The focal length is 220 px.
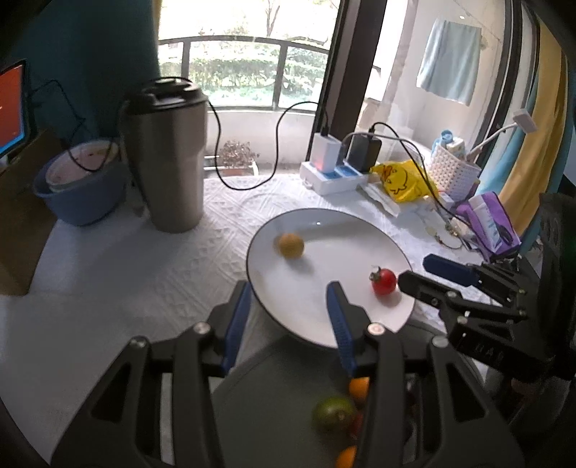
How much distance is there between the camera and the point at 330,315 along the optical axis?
105 millimetres

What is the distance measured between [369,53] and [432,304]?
44.0 cm

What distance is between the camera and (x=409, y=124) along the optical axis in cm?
175.3

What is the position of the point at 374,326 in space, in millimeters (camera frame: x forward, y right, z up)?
(77, 35, -38)

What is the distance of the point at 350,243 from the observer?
266 mm

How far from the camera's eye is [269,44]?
1278 mm

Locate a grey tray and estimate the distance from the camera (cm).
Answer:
(266, 396), 13.6 cm

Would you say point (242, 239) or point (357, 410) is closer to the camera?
point (357, 410)

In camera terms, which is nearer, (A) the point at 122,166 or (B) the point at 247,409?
(B) the point at 247,409

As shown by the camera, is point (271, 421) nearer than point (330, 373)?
Yes

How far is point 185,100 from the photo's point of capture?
6.12 inches

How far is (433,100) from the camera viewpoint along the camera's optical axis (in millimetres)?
1246

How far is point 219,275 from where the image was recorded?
21.4 centimetres

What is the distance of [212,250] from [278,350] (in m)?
0.130

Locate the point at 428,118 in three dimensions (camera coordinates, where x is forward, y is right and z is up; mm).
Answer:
(1440, 1244, 991)

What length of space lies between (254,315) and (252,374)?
0.056 meters

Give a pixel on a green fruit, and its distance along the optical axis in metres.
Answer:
(332, 413), 0.109 metres

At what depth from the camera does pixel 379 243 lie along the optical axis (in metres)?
0.254
